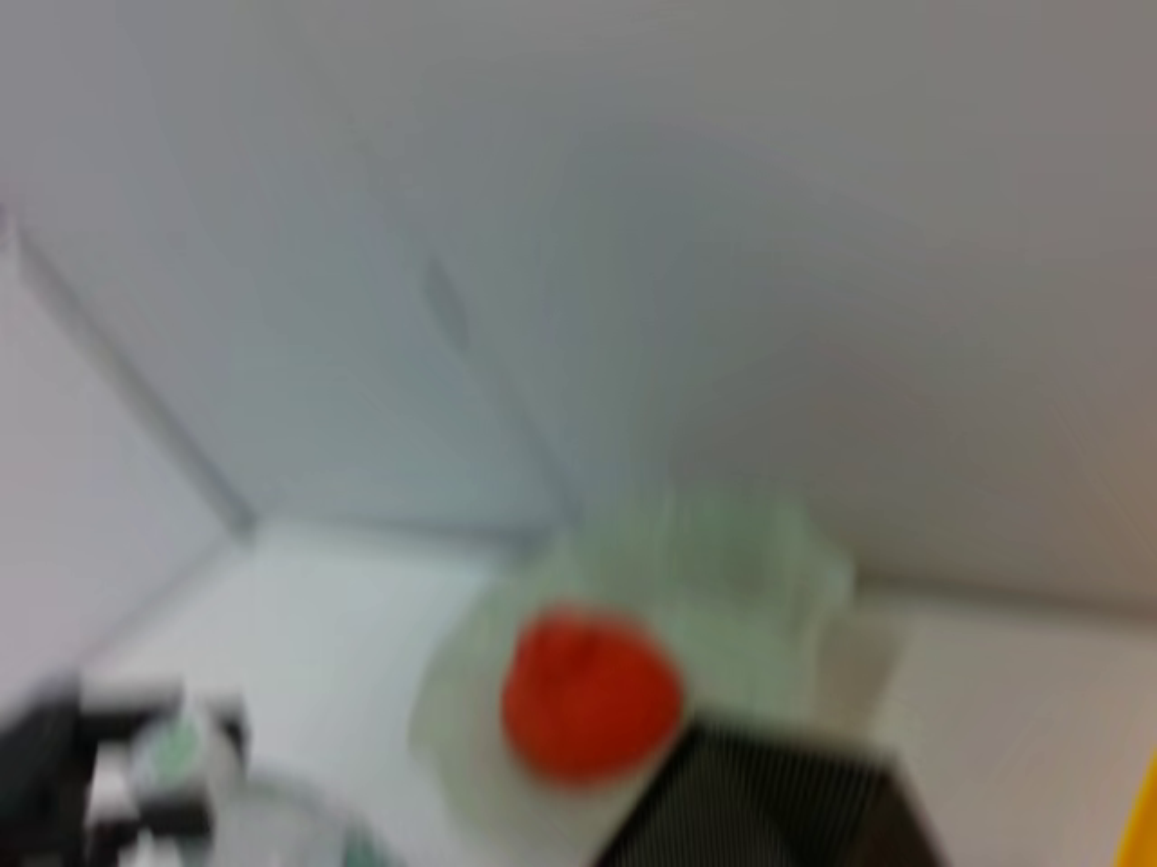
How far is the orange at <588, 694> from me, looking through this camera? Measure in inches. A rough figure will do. 19 inches
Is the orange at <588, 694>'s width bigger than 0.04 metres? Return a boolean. true
